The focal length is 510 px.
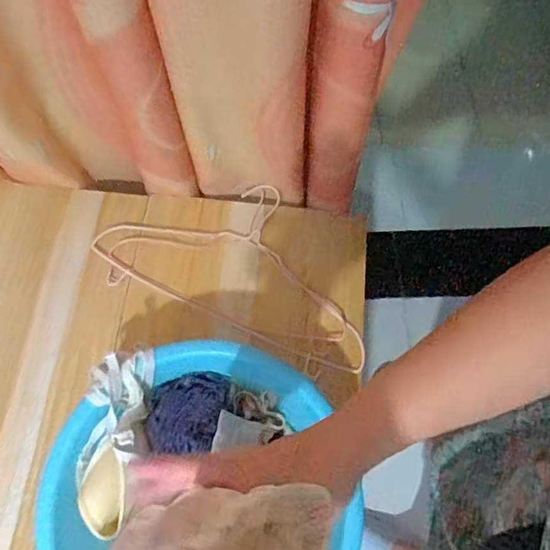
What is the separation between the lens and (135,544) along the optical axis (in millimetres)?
215

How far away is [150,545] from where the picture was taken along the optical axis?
216 millimetres

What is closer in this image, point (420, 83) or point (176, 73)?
point (176, 73)

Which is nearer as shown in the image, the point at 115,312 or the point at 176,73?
the point at 176,73

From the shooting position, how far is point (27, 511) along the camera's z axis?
0.639 meters

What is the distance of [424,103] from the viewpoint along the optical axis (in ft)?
3.875

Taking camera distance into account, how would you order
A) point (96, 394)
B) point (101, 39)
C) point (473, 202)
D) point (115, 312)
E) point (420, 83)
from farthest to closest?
point (473, 202)
point (420, 83)
point (115, 312)
point (96, 394)
point (101, 39)

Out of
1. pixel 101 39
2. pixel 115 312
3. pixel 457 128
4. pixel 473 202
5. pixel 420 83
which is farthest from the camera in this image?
pixel 473 202

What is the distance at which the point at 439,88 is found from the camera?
111.8 cm

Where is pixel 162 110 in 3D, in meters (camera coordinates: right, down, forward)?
(-0.137, -0.199, 0.609)

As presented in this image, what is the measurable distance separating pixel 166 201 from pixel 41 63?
271 millimetres

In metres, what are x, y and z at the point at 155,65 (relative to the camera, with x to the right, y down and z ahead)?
(-0.131, -0.230, 0.550)

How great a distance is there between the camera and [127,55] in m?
0.534

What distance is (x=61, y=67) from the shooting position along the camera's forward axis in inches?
24.72

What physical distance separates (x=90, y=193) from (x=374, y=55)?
0.502m

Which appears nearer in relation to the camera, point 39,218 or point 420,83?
point 39,218

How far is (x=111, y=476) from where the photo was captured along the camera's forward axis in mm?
572

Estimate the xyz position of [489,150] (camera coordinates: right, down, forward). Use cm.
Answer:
(55.2, -32.2, 131.6)

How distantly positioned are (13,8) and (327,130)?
37.7 cm

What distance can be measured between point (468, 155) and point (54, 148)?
103.3 cm

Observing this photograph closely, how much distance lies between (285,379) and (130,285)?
293mm

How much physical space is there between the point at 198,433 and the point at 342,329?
0.250m

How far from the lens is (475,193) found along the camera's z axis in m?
1.390
